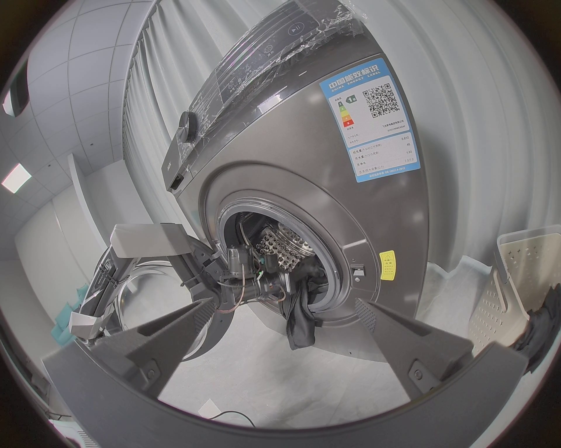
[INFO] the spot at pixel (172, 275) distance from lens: 34.1 centimeters
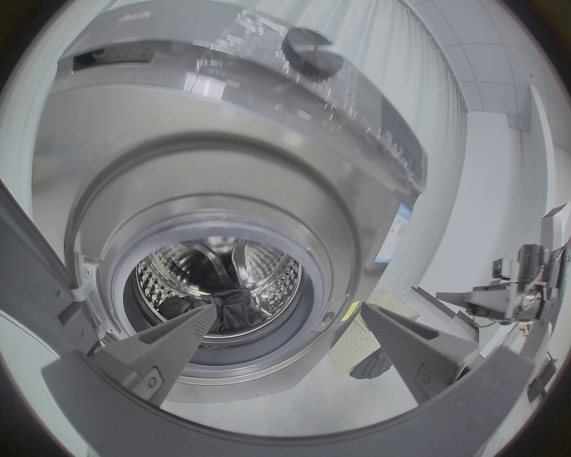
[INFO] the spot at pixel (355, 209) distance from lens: 19.6 centimeters
